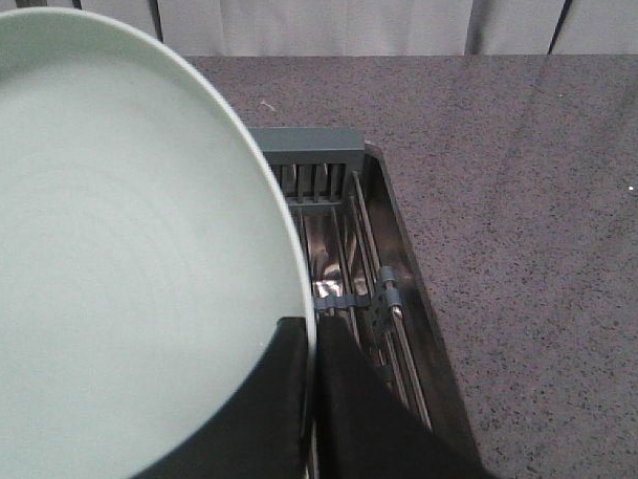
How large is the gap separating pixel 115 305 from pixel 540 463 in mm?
254

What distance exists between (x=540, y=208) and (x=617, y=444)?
0.20m

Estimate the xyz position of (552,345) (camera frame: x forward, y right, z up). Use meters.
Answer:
(0.347, 0.153, -0.070)

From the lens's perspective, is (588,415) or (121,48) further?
(588,415)

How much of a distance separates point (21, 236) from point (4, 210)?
0.40 inches

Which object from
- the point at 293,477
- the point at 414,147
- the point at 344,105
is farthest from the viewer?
the point at 344,105

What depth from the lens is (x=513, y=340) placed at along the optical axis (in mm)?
348

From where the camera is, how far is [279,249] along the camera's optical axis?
133mm

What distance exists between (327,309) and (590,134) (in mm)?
329

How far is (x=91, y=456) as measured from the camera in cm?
14.6

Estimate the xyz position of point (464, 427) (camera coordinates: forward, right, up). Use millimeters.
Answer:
(305, 84, -108)

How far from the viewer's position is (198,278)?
142 mm

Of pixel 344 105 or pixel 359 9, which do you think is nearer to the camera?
pixel 344 105

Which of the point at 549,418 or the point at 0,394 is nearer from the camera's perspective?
the point at 0,394

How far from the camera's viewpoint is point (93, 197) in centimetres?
14.9

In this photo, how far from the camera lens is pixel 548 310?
1.202ft

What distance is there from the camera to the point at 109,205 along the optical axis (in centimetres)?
14.8

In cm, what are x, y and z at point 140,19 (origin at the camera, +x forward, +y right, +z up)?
(57.2, -19.8, 24.5)

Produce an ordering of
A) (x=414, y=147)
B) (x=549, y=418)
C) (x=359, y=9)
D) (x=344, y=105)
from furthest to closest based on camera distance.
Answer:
(x=359, y=9), (x=344, y=105), (x=414, y=147), (x=549, y=418)

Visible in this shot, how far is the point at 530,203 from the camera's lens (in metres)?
0.45

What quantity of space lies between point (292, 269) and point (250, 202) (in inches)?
0.84

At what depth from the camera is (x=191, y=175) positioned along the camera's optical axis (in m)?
0.14

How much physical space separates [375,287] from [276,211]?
28.2 cm
